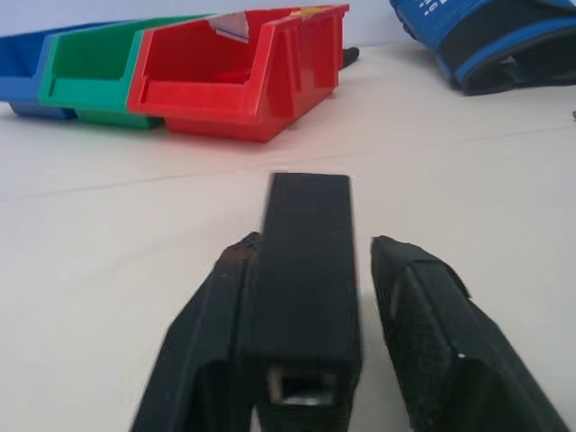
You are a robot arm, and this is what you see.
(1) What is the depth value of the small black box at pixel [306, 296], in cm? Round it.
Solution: Maybe 6cm.
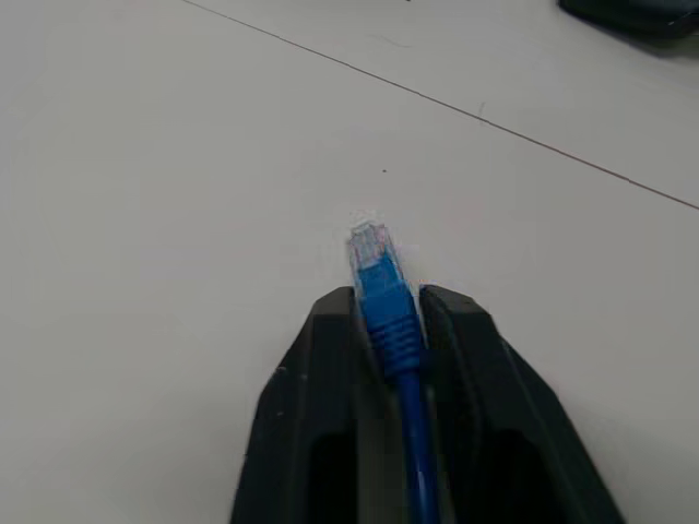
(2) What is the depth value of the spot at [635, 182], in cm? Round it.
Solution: Maybe 15cm.
